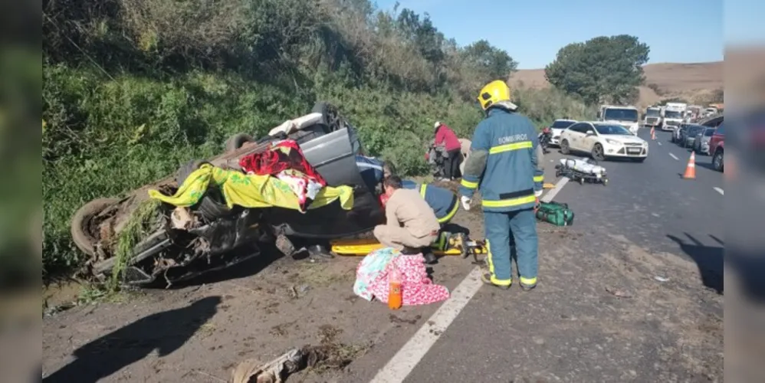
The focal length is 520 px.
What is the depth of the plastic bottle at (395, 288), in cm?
439.1
